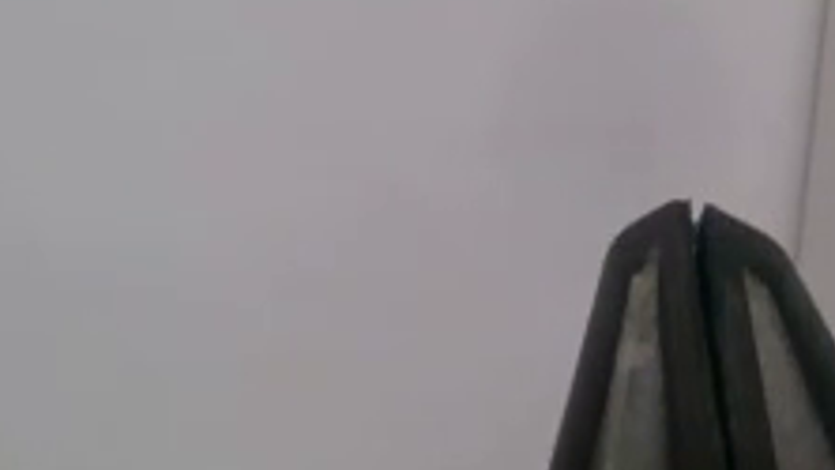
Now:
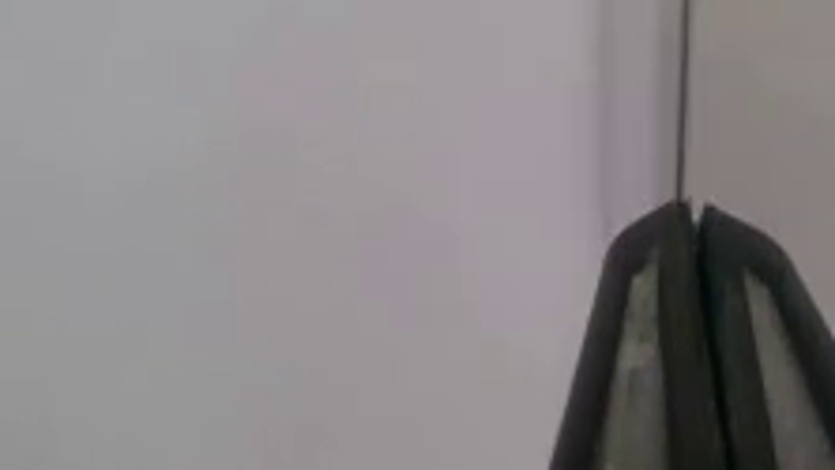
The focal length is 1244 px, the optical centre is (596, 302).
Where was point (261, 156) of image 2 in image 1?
[416, 247]
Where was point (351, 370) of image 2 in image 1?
[492, 466]
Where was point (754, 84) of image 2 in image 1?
out of view
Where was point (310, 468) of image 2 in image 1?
out of view
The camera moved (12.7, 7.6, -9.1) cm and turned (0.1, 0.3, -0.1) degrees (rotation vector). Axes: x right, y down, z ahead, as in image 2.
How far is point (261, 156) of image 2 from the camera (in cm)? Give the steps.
Match in image 1: (416, 247)
Lens distortion: small
Corrected for the turn = (416, 247) rotated by (-0.1, -0.3, 0.1) degrees = (409, 249)
Disparity in x = 409 - 261 = 148 px
Pixels from centre = 409 - 596 = -187 px
Depth = (focal length * move right - pixels from centre * move ahead) / disparity = (1244 * 12.7 - (-187) * (-9.1)) / 148 = (15798.8 - 1701.7) / 148 = 14097.1 / 148 = 95.3 cm
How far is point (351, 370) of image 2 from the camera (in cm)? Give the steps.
Match in image 1: (492, 466)
Lens distortion: small
Corrected for the turn = (492, 466) rotated by (-0.1, -0.3, 0.1) degrees = (485, 468)
Disparity in x = 485 - 351 = 134 px
Pixels from centre = 485 - 596 = -111 px
Depth = (focal length * move right - pixels from centre * move ahead) / disparity = (1244 * 12.7 - (-111) * (-9.1)) / 134 = (15798.8 - 1010.1) / 134 = 14788.7 / 134 = 110.4 cm
